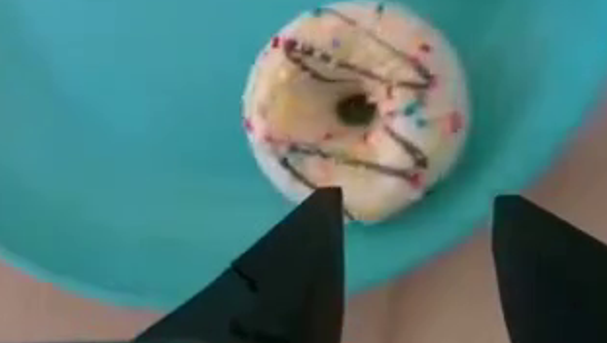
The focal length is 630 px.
camera distance: the teal plate at [34, 6] less than the white sprinkled donut at [355, 112]? Write 1 for yes and 0 for no.
0
Estimate the distance from the camera to the spot at [94, 127]. A rough figure will do. Say it as you would aloud.
Sixteen centimetres.
Which is at a greater distance from the camera, the spot at [86, 135] or the spot at [567, 12]?
The spot at [86, 135].
distance from camera to the spot at [448, 123]? A rough figure will do. Say it as you would aloud.
Thirteen centimetres.
Does the camera see the spot at [417, 342] from a shorter distance than the spot at [172, 326]? Write 1 for yes and 0 for no.
0
How far away does the spot at [259, 228] sit from the point where this was shot? A rough figure will do. Say it as you would aloud.
Sixteen centimetres.
What is the true 3D distance from the white sprinkled donut at [355, 112] to the teal plate at [34, 6]? A rough figure will do. Say it as you would aloud.
Nine centimetres.
Give me the direct distance from the spot at [259, 228] to the spot at [567, 12]. A rough figure will do. Say it as you would aloud.
Nine centimetres.
